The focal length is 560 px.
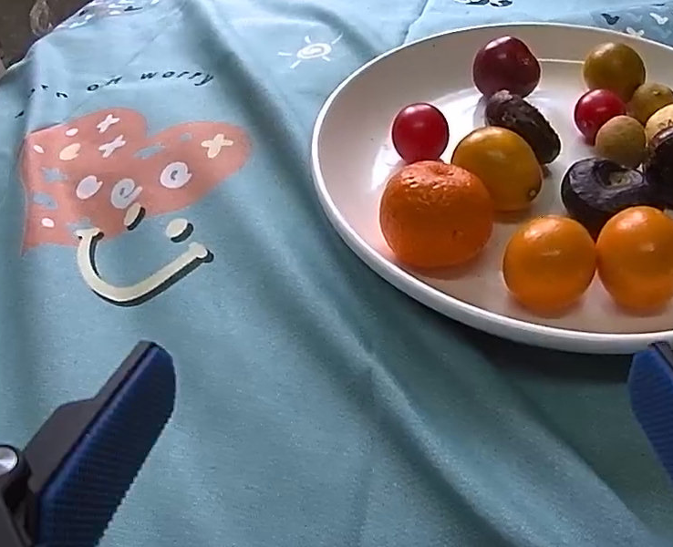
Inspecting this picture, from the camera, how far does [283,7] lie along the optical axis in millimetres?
452

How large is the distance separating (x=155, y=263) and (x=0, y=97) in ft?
0.917

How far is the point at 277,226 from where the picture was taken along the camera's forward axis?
261 millimetres

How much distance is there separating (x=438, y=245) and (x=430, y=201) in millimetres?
17

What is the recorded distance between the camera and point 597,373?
192 mm

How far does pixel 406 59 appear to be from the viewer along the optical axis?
0.316m

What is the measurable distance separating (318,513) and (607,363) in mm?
119

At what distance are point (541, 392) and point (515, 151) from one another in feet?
0.341

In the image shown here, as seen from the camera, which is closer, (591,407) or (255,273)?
(591,407)

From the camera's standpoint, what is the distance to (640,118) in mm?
273

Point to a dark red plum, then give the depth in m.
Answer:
(505,65), 0.289 m

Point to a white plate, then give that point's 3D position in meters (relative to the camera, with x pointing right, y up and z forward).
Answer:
[350,172], at (0.007, 0.048, 0.266)

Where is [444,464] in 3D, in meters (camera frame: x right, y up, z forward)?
(0.034, -0.064, 0.175)

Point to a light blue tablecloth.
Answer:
[236, 409]

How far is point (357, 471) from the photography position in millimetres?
183

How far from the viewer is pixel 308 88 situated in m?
0.339

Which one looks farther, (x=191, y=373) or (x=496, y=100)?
(x=496, y=100)

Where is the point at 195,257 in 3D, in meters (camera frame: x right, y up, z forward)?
(-0.066, 0.006, 0.258)

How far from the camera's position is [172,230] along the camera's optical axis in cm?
27.0

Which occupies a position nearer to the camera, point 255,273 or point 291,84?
point 255,273
